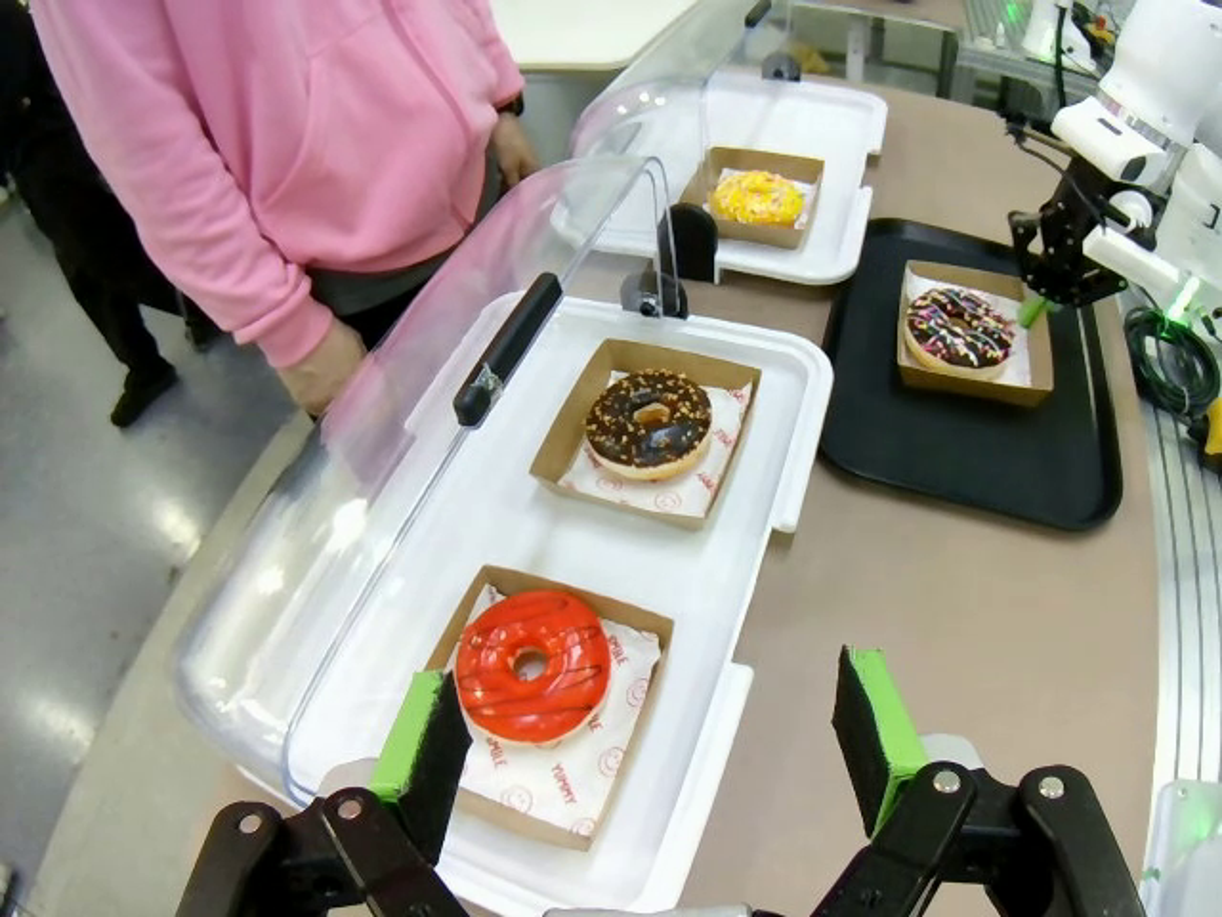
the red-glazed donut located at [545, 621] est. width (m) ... 0.091
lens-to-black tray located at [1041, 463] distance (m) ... 0.473
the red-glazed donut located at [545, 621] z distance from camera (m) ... 0.401
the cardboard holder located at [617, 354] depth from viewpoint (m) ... 0.543
